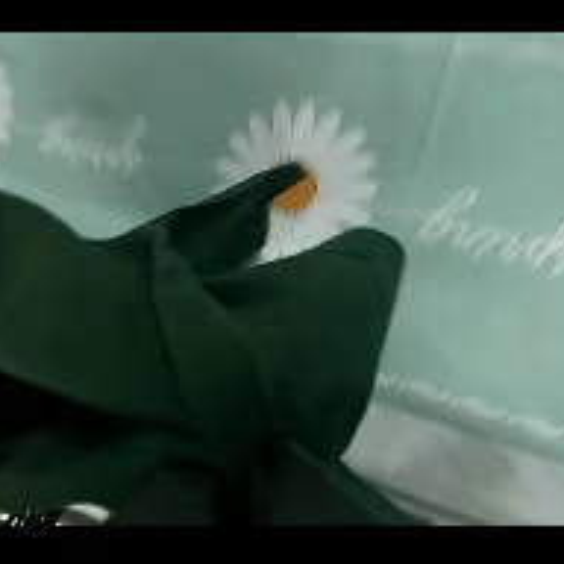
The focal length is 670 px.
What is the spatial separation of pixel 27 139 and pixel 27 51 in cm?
7.1

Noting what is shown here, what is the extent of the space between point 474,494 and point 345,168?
0.233 metres

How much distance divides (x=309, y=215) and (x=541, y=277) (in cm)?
15.4

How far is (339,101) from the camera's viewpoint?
0.472 meters

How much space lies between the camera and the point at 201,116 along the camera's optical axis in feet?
1.654

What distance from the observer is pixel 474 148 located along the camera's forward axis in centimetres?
44.4

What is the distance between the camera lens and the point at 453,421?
44.9 centimetres

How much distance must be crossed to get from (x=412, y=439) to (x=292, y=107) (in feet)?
0.800

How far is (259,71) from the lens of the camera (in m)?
0.491

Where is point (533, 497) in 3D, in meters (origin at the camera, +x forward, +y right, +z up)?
(0.434, 0.158, -0.137)

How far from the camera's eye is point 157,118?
516 mm

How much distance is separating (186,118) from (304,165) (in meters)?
0.101

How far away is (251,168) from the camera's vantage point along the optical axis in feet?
1.608

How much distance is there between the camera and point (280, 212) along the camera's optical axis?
482mm

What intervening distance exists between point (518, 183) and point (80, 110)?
1.092 feet

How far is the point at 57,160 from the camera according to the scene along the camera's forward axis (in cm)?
54.4

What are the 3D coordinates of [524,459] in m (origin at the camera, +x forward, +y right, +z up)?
(0.435, 0.153, -0.113)

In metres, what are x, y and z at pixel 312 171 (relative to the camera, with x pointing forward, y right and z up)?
(0.476, 0.021, 0.076)
